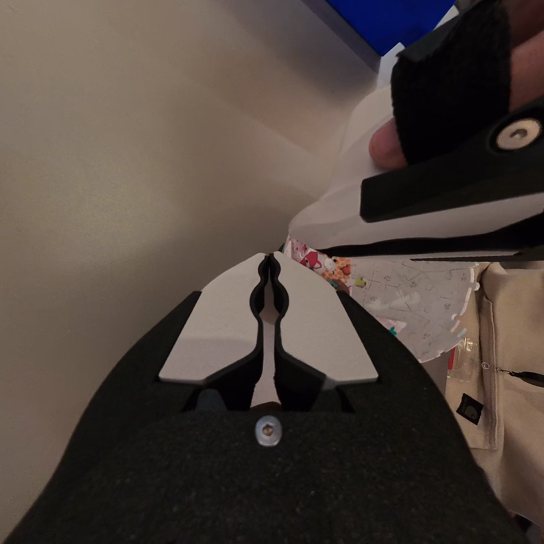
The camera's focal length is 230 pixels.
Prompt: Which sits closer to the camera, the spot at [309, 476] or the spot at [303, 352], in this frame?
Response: the spot at [309, 476]

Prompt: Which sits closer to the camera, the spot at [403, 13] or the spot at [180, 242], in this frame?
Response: the spot at [180, 242]

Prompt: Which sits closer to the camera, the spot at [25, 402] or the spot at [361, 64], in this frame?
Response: the spot at [25, 402]

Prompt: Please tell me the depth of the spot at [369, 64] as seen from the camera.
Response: about 29.7 centimetres

